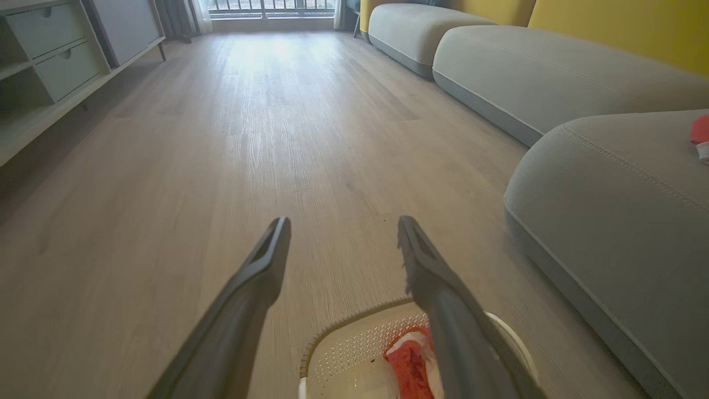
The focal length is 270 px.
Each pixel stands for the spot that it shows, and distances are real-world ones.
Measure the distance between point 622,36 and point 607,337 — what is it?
139.1cm

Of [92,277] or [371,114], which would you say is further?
[371,114]

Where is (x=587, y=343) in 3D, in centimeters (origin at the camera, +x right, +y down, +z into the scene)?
(48.5, 31.3, 53.1)

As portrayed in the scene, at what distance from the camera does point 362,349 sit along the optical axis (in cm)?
46.1

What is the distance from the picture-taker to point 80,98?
1.079m

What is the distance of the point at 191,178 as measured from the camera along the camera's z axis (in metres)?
0.946

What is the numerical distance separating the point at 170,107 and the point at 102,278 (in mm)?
1074

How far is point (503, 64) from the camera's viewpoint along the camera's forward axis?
45.10 inches

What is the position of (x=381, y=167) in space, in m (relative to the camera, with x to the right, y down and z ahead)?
(0.113, -0.090, 1.016)

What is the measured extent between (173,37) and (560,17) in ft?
10.871

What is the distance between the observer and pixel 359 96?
1.595 m

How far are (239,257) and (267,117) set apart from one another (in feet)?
2.799

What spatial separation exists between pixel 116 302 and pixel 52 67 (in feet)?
3.325

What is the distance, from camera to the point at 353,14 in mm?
3193

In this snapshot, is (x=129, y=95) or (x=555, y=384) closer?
(x=555, y=384)

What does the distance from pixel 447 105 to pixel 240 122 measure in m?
1.097

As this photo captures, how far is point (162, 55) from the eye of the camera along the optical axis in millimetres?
2085

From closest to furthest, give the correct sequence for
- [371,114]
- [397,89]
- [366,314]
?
[366,314] < [371,114] < [397,89]

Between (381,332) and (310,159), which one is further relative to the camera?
(310,159)

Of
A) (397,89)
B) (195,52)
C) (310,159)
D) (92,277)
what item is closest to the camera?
(92,277)

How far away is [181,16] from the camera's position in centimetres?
268.0

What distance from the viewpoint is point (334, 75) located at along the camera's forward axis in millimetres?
1895

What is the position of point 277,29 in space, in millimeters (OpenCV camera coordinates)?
(-888, -1942, 3196)
